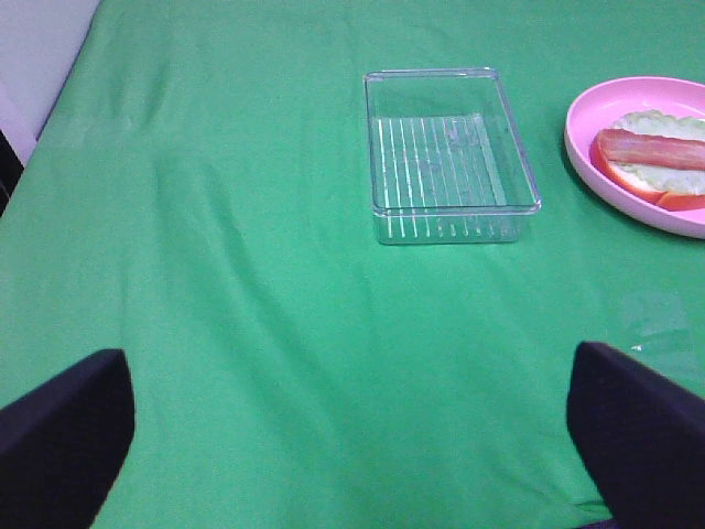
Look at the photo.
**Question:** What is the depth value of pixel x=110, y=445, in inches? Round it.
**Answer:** approx. 4 in

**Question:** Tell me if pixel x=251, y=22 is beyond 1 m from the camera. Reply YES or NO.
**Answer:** NO

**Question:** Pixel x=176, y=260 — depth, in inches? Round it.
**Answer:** approx. 18 in

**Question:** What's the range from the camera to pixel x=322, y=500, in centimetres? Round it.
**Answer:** approx. 34 cm

